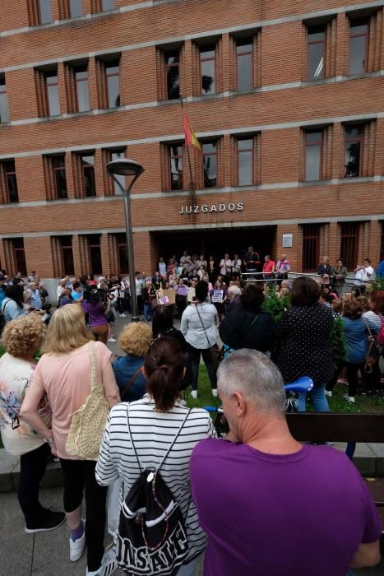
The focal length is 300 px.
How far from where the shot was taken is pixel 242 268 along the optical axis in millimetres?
14047

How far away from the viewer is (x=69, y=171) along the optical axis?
1510cm

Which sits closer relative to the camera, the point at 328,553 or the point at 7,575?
the point at 328,553

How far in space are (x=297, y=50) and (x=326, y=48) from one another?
133 cm

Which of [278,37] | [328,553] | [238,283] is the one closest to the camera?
[328,553]

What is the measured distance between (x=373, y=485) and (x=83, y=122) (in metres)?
17.0

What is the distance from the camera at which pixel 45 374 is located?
2.03 metres

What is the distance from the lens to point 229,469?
3.21 ft

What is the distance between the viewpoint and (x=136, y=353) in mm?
2336

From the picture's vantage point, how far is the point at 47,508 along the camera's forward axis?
104 inches

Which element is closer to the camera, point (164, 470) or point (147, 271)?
point (164, 470)

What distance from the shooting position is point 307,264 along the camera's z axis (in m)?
13.8

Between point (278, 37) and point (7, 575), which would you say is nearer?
point (7, 575)

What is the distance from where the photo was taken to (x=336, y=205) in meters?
12.8

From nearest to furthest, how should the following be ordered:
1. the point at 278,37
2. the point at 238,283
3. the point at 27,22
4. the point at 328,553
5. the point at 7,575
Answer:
the point at 328,553, the point at 7,575, the point at 238,283, the point at 278,37, the point at 27,22

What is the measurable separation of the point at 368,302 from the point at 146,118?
13177 millimetres

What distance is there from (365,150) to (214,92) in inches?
281

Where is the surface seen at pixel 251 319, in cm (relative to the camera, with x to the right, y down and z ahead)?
(67, 36, 332)

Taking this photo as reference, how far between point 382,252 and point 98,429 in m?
14.5

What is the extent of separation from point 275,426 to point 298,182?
13627 mm

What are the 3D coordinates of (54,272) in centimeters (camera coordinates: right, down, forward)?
(-742, -82, 1595)

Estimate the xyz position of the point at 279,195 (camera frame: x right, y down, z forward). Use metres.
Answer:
(3.88, -4.12, 13.16)

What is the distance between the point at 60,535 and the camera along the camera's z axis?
2.44 metres
